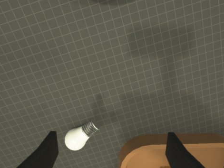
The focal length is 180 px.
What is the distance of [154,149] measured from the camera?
0.854 ft

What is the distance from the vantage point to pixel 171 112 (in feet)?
0.80

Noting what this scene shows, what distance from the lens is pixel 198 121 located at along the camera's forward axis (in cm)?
25.3

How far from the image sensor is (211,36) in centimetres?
21.3

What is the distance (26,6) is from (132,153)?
0.700 feet

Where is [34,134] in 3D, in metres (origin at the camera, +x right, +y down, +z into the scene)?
(-0.104, 0.069, 0.241)

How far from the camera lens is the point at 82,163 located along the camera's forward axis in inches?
10.35

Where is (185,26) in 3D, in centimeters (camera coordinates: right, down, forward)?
(8.4, -6.5, 20.7)

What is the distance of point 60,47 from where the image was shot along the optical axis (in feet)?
0.67

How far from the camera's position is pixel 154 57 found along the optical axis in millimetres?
217

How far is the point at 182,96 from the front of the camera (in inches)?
9.34

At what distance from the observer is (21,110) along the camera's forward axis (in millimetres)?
228

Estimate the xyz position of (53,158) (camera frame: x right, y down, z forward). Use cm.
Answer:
(-3.6, 4.7, 11.2)
